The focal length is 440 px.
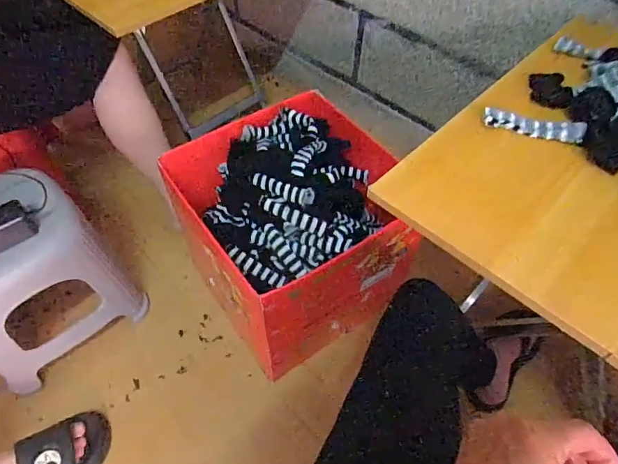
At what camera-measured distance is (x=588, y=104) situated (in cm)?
65.8

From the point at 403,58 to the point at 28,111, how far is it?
1010mm

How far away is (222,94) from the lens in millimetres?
1382

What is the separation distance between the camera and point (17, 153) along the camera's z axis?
96.8 cm

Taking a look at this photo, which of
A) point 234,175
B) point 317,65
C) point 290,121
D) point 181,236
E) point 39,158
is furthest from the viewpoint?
point 317,65

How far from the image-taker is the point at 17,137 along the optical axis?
3.193 feet

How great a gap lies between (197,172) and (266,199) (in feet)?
0.656

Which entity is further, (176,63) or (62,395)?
(176,63)

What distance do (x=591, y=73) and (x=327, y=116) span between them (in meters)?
0.451

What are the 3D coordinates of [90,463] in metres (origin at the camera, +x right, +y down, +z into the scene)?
(-0.403, 0.425, 0.803)

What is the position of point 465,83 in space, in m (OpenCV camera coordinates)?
(0.409, -0.390, 1.153)

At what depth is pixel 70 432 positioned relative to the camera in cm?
79.8

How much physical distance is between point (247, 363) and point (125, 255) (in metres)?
0.473

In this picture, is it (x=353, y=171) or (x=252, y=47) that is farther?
(x=252, y=47)

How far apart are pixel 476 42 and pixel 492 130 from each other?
1.787 feet

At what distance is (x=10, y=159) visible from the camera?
37.77 inches

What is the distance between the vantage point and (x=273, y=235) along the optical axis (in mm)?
745

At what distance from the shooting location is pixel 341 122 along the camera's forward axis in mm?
878

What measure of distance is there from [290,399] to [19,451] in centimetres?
48.0

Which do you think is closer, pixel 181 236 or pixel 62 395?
pixel 62 395

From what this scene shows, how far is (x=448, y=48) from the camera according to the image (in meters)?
1.131

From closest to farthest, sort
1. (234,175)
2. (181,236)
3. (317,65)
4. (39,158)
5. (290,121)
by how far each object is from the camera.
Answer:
(234,175)
(290,121)
(39,158)
(181,236)
(317,65)

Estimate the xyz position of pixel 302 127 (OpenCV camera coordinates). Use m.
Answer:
(-0.014, -0.205, 0.853)
